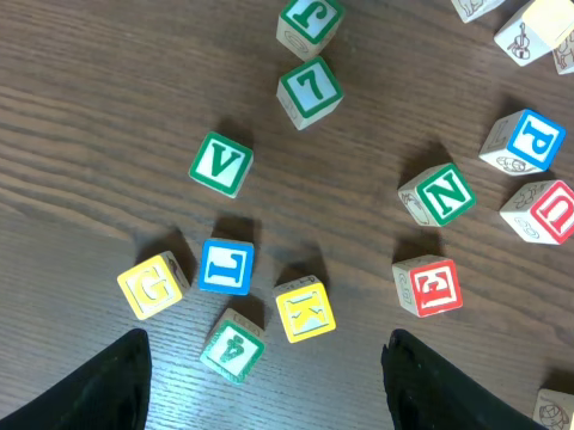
If the green-faced cube located at [438, 197] and the yellow-faced cube located at [154, 282] were swept rightward together in the camera's view, which of the yellow-faced cube located at [154, 282] or the green-faced cube located at [438, 197] would be at the back, liable to be bumped from behind? Answer: The yellow-faced cube
With a gradient filter shading the upper part of the frame, which of the yellow-faced cube located at [154, 282] or the green-faced cube located at [438, 197] receives heavier shading? Answer: The green-faced cube
Swiping the yellow-faced cube located at [154, 282] away from the gripper: right or left, from the camera's view? Answer: Left
Scanning the image left to right, which of the green-faced cube located at [438, 197] or the block located at [311, 94] would the arm reach last? Answer: The green-faced cube
